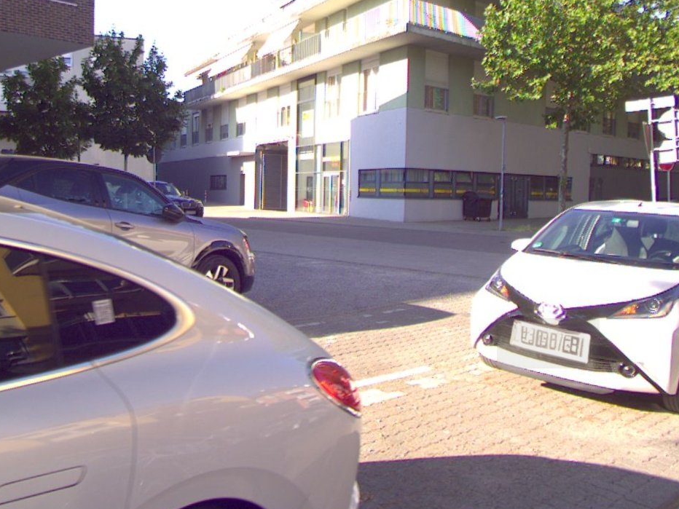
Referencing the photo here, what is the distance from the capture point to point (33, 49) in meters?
22.2

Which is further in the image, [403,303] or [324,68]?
[324,68]

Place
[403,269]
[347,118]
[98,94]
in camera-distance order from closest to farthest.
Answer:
[403,269]
[98,94]
[347,118]

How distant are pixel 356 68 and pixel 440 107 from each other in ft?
16.6

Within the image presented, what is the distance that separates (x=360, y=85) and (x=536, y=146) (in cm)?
1124

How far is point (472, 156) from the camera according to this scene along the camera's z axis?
1492 inches

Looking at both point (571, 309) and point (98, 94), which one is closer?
point (571, 309)

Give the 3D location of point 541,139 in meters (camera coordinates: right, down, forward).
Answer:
(11.18, -6.33, 42.98)

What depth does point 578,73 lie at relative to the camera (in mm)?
31856

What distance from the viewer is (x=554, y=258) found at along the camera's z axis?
619 cm

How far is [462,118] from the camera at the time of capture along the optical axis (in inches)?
1461

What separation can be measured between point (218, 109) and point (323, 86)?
18.3 m

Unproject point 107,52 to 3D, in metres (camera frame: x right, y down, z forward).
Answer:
(-8.70, -7.29, 25.87)

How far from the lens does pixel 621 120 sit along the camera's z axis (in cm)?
5071

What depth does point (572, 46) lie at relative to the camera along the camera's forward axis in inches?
1333

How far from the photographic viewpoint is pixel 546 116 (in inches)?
1703

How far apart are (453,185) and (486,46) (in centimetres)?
654

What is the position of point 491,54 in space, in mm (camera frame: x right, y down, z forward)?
(6194, -8022, 31069)

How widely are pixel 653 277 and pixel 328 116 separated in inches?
1422

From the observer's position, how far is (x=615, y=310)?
220 inches

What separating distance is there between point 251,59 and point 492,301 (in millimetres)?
42372

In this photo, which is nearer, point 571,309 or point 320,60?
point 571,309

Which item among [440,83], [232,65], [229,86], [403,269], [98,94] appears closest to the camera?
[403,269]
